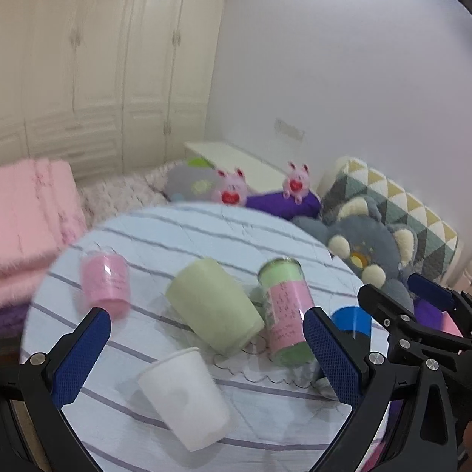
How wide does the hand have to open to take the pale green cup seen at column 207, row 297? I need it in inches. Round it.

3 inches.

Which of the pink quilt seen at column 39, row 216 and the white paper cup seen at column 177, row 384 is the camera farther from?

The pink quilt.

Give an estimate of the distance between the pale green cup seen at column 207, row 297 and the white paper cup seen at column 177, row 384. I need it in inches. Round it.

4 inches.

